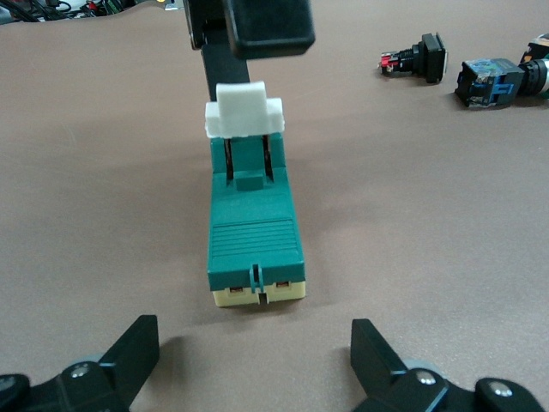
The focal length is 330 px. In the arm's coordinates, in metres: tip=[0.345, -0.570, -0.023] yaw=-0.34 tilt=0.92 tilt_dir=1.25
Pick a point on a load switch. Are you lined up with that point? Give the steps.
Load switch: at (255, 236)
Where the gripper would land if lowered straight down: (256, 335)
Error right in the image ≈ 0.003 m
Error up in the image ≈ 0.028 m
Image right, in the arm's axes = (cos(yaw), sin(yaw)) = (cos(-0.34), sin(-0.34)) = (0.943, -0.333)
Image up, in the arm's axes = (-sin(yaw), cos(yaw)) = (0.333, 0.943)
Move = error right × image right + error up × image up = 0.003 × (0.943, -0.333) + 0.028 × (0.333, 0.943) = (0.012, 0.025) m
New position = tip + move = (0.345, -0.570) + (0.012, 0.025) = (0.357, -0.545) m
Length of the move = √(0.012² + 0.025²) = 0.028 m
Lined up (within 0.02 m)? 0.028 ≥ 0.02, so no
